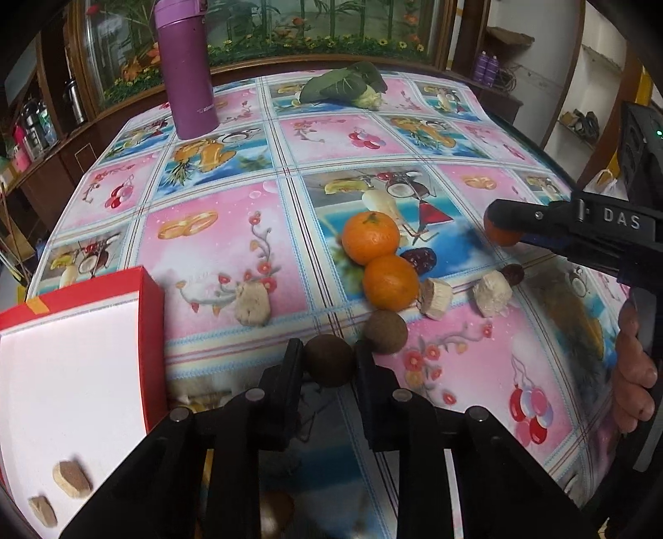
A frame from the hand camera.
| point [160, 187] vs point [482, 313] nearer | point [482, 313] |
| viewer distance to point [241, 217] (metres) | 0.184 |
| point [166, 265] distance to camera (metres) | 0.158 |
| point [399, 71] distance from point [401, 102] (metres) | 0.935 |
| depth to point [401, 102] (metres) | 0.369 |
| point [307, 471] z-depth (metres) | 0.096 |
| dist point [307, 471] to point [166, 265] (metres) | 0.160 |
